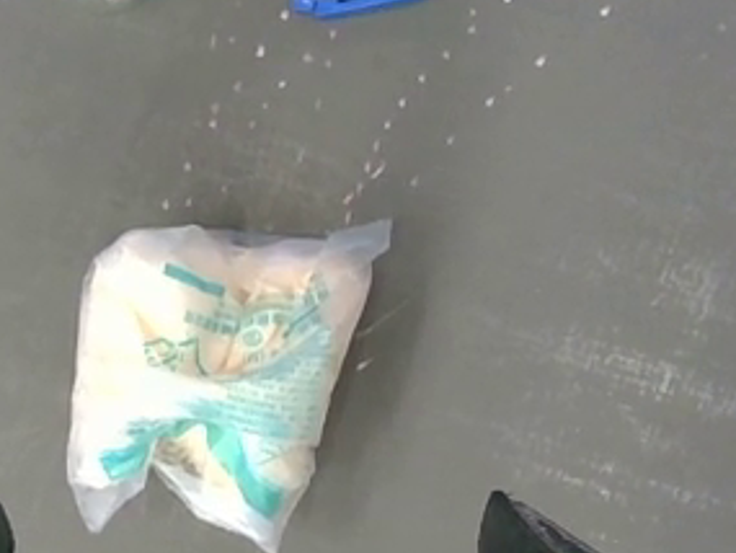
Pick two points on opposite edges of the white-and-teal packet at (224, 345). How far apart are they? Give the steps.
Physical size: about 8.0 cm
Edges: (202, 519), (239, 235)
Size in pixels = sqrt((239 - 202)^2 + (519 - 235)^2) = 286 px
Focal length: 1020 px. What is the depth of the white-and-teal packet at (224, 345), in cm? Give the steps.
Depth = focal length * physical size / size in pixels = 1020 * 8.0 / 286 = 28.5 cm
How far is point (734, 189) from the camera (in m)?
0.273
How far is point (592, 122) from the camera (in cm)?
27.6
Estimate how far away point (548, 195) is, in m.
0.281
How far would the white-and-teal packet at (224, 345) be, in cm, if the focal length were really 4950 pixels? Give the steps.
Depth = focal length * physical size / size in pixels = 4950 * 8.0 / 286 = 138.5 cm
